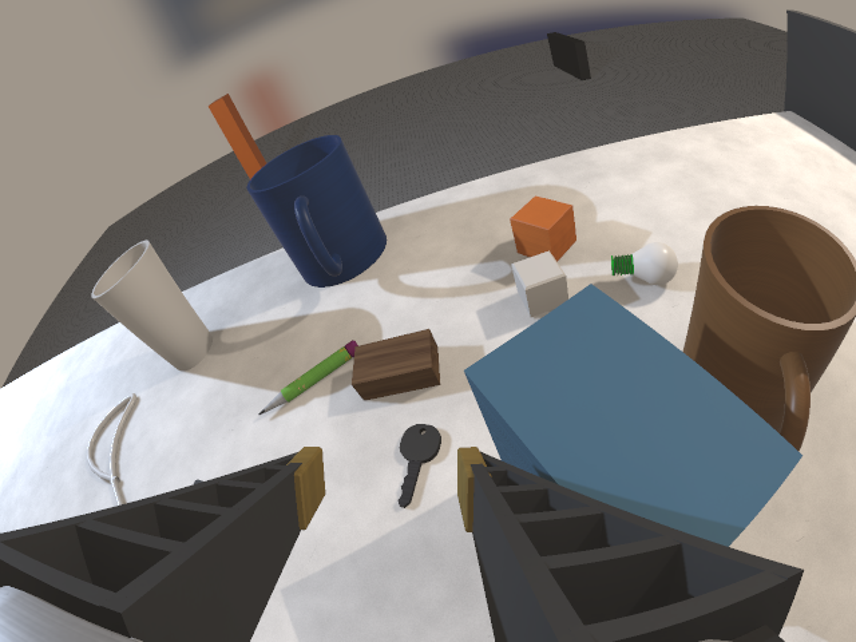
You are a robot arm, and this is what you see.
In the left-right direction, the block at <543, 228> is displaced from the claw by 91 mm right.
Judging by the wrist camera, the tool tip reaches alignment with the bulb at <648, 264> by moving up.
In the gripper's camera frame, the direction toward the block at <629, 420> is up.
